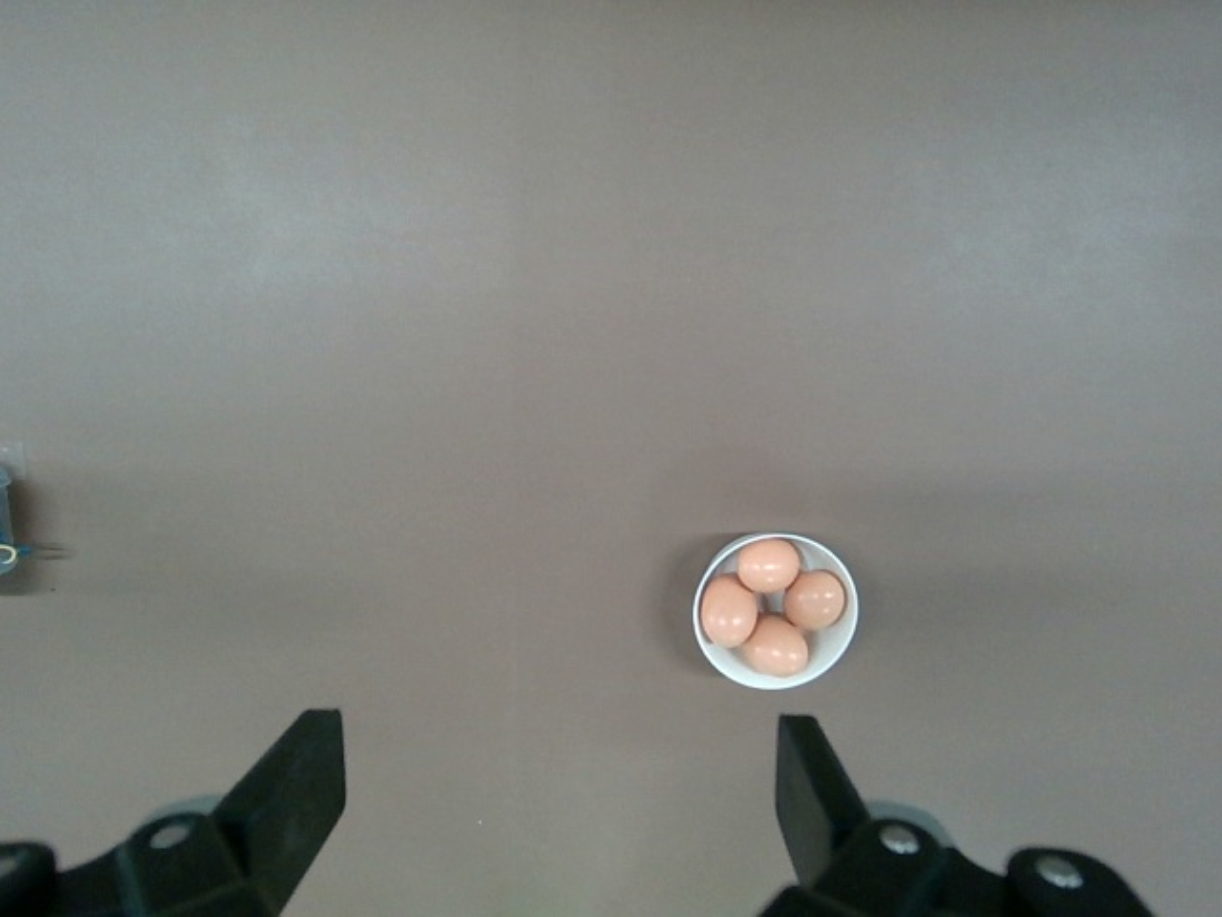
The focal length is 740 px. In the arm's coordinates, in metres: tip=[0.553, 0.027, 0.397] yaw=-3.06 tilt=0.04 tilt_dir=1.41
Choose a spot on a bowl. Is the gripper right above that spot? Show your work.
Bowl: at (829, 640)
Spot straight below the gripper: (601, 458)
Offset right in the image ≈ 0.168 m
Offset up in the image ≈ -0.133 m
Image right, in the arm's axes = (cos(yaw), sin(yaw)) = (cos(-3.06), sin(-3.06)) = (-0.997, -0.082)
Image up, in the arm's axes = (-sin(yaw), cos(yaw)) = (0.082, -0.997)
Move = offset right × image right + offset up × image up = 0.168 × (-0.997, -0.082) + (-0.133) × (0.082, -0.997) = (-0.178, 0.119) m
New position = tip + move = (0.553, 0.027) + (-0.178, 0.119) = (0.375, 0.146) m
Distance to move = √((-0.178)² + 0.119²) = 0.214 m
Lined up (within 0.02 m)? 0.214 ≥ 0.02, so no
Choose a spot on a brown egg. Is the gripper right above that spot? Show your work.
Brown egg: at (816, 593)
Spot straight below the gripper: (601, 458)
Offset right in the image ≈ 0.154 m
Offset up in the image ≈ -0.093 m
Image right, in the arm's axes = (cos(yaw), sin(yaw)) = (cos(-3.06), sin(-3.06)) = (-0.997, -0.082)
Image up, in the arm's axes = (-sin(yaw), cos(yaw)) = (0.082, -0.997)
Move = offset right × image right + offset up × image up = 0.154 × (-0.997, -0.082) + (-0.093) × (0.082, -0.997) = (-0.161, 0.080) m
New position = tip + move = (0.553, 0.027) + (-0.161, 0.080) = (0.392, 0.107) m
Distance to move = √((-0.161)² + 0.080²) = 0.180 m
Lined up (within 0.02 m)? 0.180 ≥ 0.02, so no
